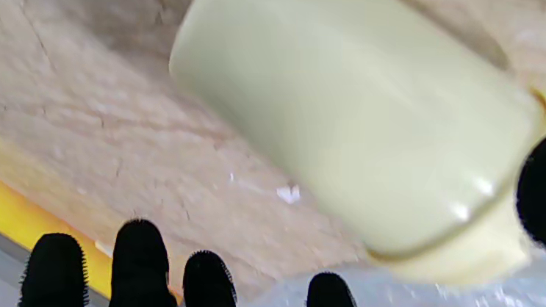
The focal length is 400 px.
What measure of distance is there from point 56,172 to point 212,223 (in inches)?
7.43

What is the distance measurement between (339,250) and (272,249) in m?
0.066

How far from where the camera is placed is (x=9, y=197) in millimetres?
512

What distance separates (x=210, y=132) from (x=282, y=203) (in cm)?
7.8

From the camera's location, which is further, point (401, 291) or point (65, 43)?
point (401, 291)

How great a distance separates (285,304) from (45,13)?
35.6 cm

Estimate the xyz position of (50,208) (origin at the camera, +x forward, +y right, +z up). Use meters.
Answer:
(0.497, -0.296, -0.073)

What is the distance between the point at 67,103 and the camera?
312 millimetres

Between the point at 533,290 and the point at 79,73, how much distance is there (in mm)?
341

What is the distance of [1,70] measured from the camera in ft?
1.017

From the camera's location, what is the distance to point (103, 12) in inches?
9.18

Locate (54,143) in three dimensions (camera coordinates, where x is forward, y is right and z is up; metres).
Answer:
(0.366, -0.211, 0.010)

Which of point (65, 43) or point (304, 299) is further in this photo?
point (304, 299)

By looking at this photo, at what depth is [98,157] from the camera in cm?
35.4

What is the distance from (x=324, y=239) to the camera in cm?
32.0

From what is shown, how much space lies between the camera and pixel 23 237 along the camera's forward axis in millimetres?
515

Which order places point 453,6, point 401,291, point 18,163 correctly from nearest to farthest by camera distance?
point 453,6, point 401,291, point 18,163

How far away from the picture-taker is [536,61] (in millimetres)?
178

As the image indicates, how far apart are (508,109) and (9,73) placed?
0.338m

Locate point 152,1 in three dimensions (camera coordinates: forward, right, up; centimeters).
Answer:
(21.7, -6.5, 8.1)

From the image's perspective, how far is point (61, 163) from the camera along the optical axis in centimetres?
39.2

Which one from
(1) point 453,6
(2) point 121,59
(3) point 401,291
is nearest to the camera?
(1) point 453,6

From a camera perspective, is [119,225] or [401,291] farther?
[119,225]
